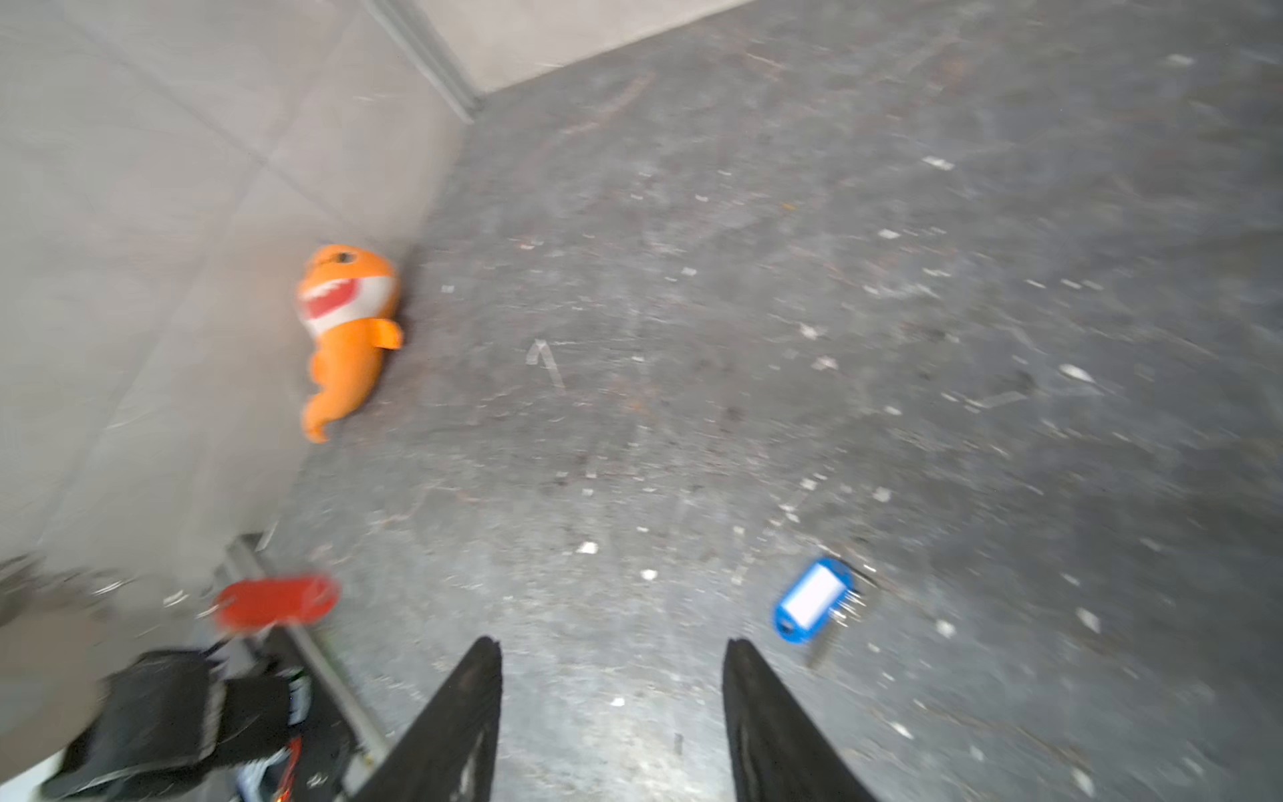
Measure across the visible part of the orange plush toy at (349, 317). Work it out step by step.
Physical size: about 19.2 cm
Opposite edges: (346, 246), (353, 410)
Apparent size = sqrt((353 - 346)^2 + (410 - 246)^2) = 164 px
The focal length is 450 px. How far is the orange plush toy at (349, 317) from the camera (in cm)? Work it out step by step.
Depth = focal length * physical size / apparent size = 450 * 19.2 / 164 = 52.7 cm
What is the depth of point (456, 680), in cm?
8.0
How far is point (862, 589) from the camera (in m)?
0.232
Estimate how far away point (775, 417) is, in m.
0.287
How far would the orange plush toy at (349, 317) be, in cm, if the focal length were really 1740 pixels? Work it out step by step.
Depth = focal length * physical size / apparent size = 1740 * 19.2 / 164 = 203.7 cm
